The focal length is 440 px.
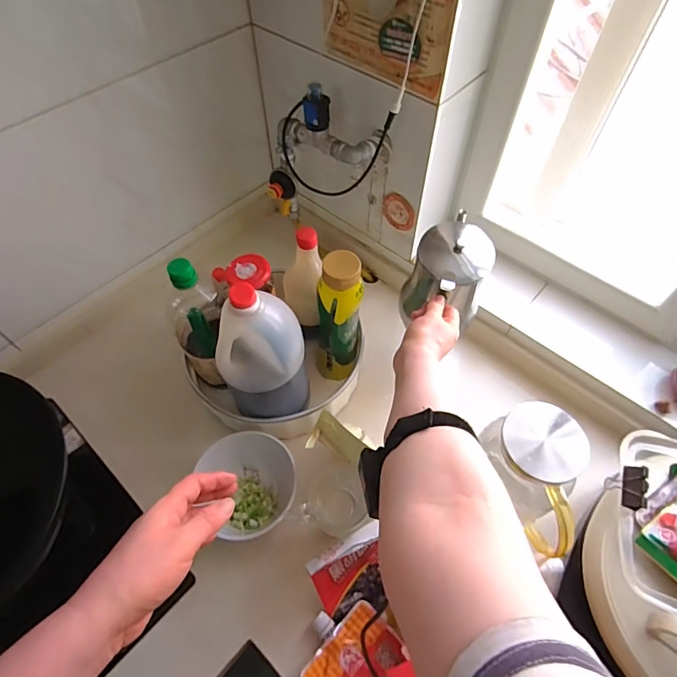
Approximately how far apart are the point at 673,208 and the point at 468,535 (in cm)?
61.4

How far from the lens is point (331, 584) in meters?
0.59

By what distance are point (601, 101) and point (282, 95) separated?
1.780 feet

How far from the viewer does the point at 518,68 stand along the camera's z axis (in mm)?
616

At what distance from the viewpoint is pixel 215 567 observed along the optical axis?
62.5 centimetres

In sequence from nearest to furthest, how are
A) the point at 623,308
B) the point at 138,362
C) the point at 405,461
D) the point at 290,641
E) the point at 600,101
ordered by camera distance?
the point at 405,461 → the point at 290,641 → the point at 600,101 → the point at 623,308 → the point at 138,362

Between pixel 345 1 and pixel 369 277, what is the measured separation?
466mm

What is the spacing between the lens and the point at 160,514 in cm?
34.5

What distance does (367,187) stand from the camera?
795 mm

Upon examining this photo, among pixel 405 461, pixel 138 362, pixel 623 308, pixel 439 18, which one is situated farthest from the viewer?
pixel 138 362

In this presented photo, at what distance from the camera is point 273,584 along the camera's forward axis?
2.035 feet

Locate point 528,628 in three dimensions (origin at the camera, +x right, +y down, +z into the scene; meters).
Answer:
(0.088, 0.134, 0.206)

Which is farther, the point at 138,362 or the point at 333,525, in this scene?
the point at 138,362

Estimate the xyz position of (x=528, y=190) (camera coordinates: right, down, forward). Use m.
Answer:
(0.341, -0.266, 0.794)

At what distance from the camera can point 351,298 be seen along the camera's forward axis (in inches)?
24.01

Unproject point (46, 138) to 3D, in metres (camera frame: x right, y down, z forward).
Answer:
(-0.415, -0.285, 0.630)

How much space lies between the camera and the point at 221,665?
0.58 m

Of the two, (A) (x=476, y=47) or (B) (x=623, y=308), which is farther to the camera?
(B) (x=623, y=308)

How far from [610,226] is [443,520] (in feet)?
2.09

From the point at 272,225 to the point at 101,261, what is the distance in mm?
387

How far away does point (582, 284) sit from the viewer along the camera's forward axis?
79.2cm

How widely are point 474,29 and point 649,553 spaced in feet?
2.29

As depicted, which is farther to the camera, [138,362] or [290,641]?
[138,362]
